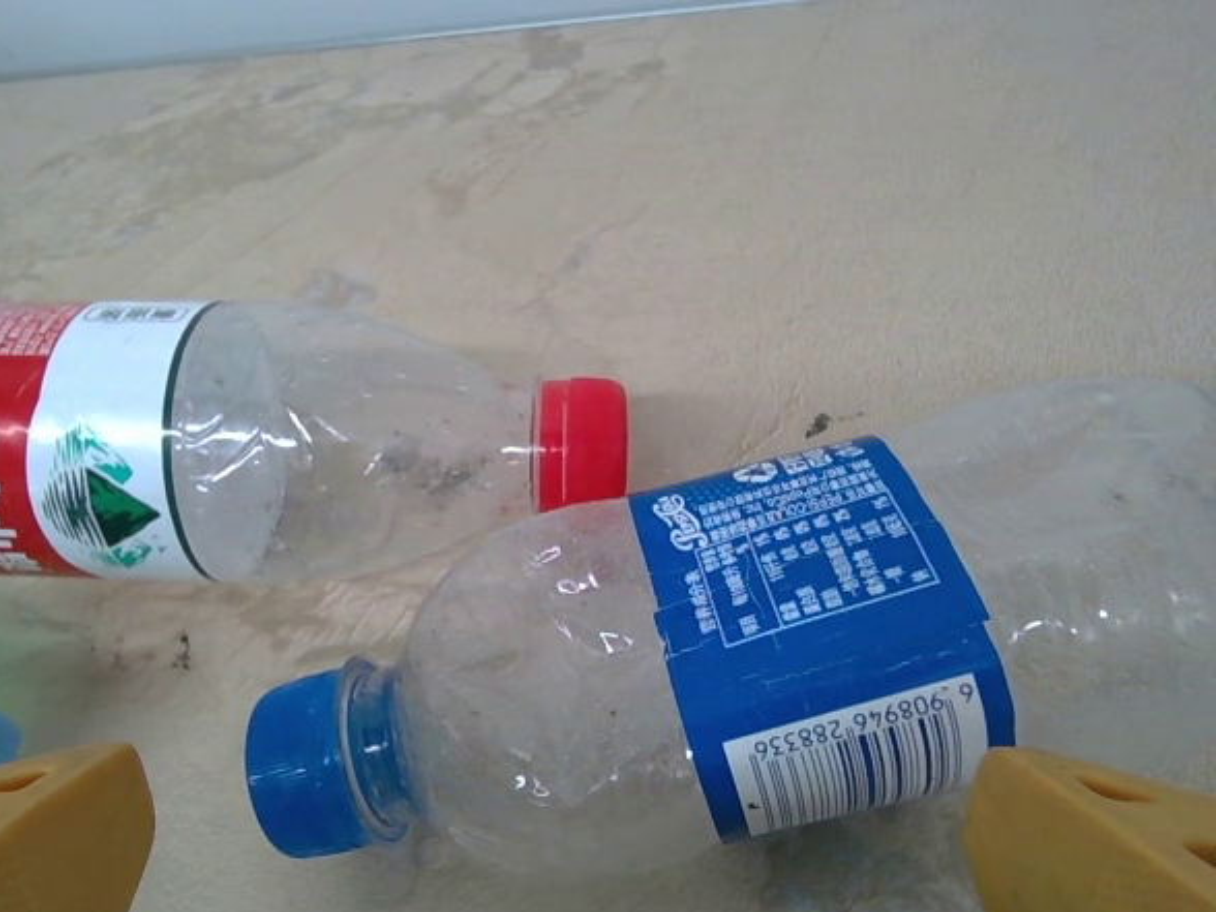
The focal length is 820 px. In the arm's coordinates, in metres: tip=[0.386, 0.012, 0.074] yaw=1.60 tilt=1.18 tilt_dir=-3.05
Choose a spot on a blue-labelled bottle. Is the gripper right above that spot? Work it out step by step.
Blue-labelled bottle: at (720, 662)
Going straight down, the gripper lands at: (580, 849)
Gap right in the picture ≈ 0.021 m
Gap up in the picture ≈ 0.019 m
Picture right, in the arm's axes = (cos(yaw), sin(yaw)) = (cos(1.60), sin(1.60)) = (-0.029, 1.000)
Picture up, in the arm's axes = (-sin(yaw), cos(yaw)) = (-1.000, -0.029)
Move = gap right · picture right + gap up · picture up = 0.021 · (-0.029, 1.000) + 0.019 · (-1.000, -0.029) = (-0.020, 0.020) m
New position = tip + move = (0.386, 0.012) + (-0.020, 0.020) = (0.366, 0.032) m
Length of the move = √((-0.020)² + 0.020²) = 0.028 m
Lined up (within 0.02 m)? 0.028 ≥ 0.02, so no
